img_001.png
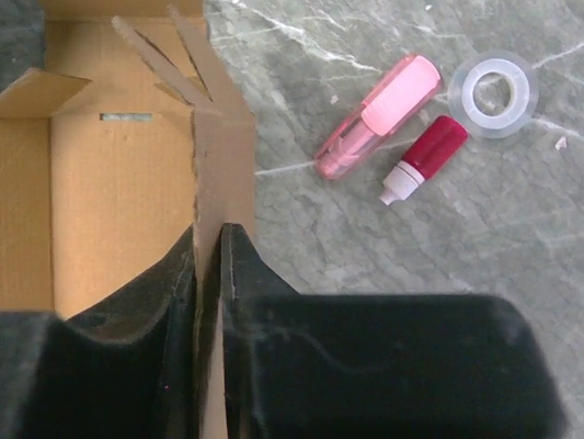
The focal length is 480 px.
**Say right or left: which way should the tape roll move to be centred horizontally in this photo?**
left

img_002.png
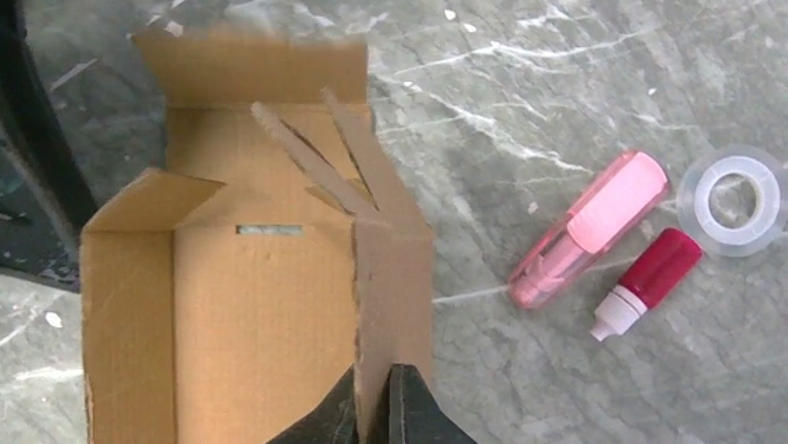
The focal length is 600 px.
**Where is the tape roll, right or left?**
right

